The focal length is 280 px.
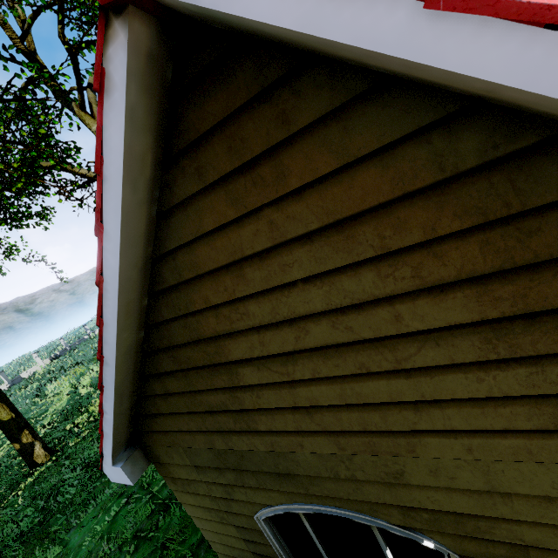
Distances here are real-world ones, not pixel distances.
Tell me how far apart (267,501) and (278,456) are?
2.64 ft

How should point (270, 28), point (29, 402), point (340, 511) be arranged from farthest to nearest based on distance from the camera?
point (29, 402), point (340, 511), point (270, 28)

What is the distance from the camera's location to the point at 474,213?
1271mm

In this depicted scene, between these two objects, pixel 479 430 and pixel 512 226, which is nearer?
pixel 512 226

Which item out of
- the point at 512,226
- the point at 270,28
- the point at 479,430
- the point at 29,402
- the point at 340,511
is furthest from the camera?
the point at 29,402

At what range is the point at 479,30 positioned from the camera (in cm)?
84

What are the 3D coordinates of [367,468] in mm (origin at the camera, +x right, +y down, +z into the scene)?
(688, 1475, 2170)

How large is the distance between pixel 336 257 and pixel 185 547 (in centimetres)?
729

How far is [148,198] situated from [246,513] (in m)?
3.52

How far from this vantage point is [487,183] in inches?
47.9

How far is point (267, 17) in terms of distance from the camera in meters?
1.02

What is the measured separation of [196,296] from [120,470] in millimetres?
2776

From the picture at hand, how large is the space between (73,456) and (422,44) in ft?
49.9

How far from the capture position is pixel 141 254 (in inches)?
79.8

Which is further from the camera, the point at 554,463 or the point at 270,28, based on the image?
the point at 554,463

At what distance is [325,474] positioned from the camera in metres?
2.38

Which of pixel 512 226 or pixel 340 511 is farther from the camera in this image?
pixel 340 511

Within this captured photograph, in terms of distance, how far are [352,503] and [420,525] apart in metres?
0.53

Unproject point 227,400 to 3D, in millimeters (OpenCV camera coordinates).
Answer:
(-468, 1098, 2518)

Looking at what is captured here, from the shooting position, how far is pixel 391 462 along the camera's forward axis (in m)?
2.06

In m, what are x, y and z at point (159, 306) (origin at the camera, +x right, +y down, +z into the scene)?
(-1.00, 0.23, 2.35)

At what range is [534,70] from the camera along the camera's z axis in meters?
0.83

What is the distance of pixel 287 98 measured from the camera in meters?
1.38
